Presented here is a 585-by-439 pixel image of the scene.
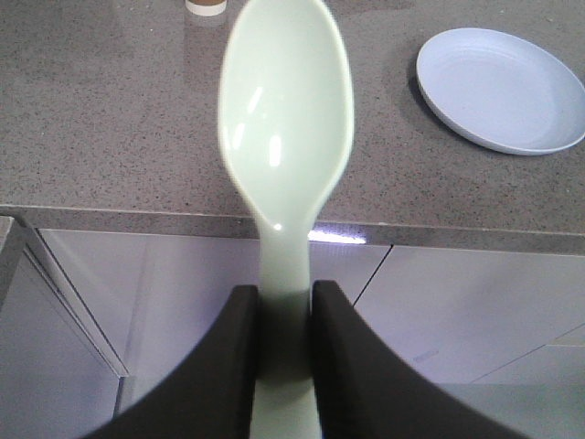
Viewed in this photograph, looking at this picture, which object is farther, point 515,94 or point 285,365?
point 515,94

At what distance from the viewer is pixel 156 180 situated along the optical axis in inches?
18.47

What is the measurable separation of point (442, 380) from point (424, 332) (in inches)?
15.00

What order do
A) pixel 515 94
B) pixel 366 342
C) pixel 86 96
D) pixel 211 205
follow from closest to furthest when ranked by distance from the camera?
pixel 366 342, pixel 211 205, pixel 86 96, pixel 515 94

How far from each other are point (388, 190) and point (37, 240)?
396 millimetres

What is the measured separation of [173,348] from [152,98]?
511mm

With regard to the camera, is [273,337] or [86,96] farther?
[86,96]

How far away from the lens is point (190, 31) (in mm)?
612

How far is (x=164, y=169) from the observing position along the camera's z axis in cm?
47.8

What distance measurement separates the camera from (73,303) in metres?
0.659

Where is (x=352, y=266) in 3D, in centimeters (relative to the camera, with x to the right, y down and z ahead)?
(9.0, 8.4, 56.6)

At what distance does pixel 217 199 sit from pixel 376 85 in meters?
0.275

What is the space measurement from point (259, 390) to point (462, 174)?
46.5 centimetres

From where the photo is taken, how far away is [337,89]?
134mm

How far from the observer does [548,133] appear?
0.561m

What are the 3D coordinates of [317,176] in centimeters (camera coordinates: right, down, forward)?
(1.1, -0.7, 13.4)

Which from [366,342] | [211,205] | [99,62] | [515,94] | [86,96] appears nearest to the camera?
[366,342]

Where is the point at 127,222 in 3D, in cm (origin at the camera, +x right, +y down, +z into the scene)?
(-15.7, 2.3, 46.1)

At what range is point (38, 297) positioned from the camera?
1.859ft

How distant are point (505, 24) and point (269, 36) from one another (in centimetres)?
70.4

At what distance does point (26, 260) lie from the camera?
20.45 inches

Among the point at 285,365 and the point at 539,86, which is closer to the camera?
the point at 285,365

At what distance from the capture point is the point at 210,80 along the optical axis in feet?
1.843
